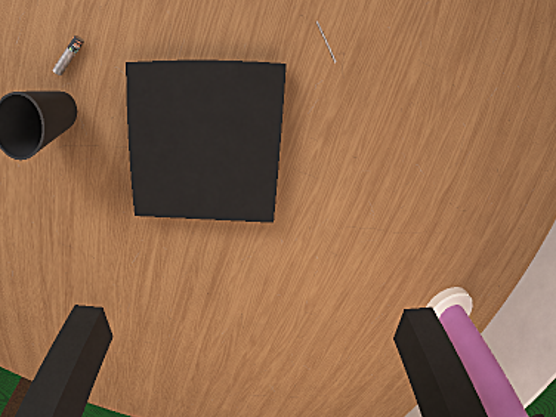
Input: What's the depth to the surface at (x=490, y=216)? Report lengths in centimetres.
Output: The surface at (x=490, y=216) sits about 44.6 centimetres away.
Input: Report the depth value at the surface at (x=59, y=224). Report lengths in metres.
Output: It's 0.405 metres away.
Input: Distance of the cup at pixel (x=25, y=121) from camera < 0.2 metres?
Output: no
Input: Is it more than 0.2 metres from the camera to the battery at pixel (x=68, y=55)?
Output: yes
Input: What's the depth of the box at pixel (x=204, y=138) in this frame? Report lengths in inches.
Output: 13.9 inches.
